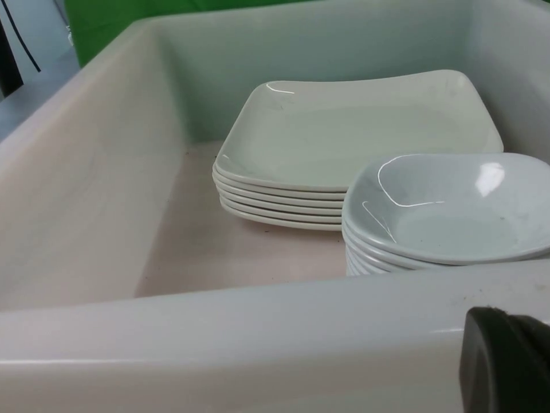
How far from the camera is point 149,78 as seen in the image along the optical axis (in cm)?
50.3

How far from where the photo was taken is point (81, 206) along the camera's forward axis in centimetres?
33.9

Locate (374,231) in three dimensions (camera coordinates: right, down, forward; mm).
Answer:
(59, 15, 301)

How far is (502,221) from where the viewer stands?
30.6 centimetres

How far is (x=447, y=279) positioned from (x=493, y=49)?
0.436m

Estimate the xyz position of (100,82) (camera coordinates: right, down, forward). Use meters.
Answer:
(-0.127, -0.091, 0.390)

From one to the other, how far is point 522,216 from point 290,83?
33.2cm

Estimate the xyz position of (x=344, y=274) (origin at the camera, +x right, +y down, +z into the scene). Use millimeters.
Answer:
(52, 51, 384)

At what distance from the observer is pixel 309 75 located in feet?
1.920

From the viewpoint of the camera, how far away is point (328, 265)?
1.291 ft

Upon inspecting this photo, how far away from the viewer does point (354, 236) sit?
0.917ft

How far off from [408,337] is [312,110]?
0.430m

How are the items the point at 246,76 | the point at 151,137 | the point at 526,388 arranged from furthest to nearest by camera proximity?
the point at 246,76, the point at 151,137, the point at 526,388

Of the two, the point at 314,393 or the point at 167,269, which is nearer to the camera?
the point at 314,393

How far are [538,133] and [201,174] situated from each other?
32.5 centimetres

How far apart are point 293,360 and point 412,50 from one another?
50.3cm

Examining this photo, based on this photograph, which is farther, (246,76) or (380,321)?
(246,76)

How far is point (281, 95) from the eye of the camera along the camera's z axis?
559mm

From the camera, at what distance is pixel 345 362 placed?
0.138 m

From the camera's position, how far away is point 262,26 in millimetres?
560

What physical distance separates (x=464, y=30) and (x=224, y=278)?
38.4 centimetres

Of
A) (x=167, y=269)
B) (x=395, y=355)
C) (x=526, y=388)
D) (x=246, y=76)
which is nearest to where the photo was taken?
(x=526, y=388)

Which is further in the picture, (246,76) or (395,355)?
(246,76)
